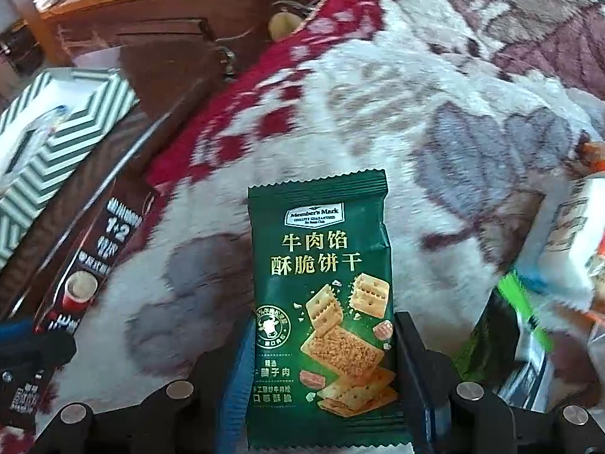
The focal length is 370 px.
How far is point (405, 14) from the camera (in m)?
0.294
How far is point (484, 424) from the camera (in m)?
0.066
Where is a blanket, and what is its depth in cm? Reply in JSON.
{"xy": [500, 27], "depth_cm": 25.1}
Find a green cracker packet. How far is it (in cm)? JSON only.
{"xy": [325, 360], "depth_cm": 10.8}
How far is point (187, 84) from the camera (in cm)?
27.4
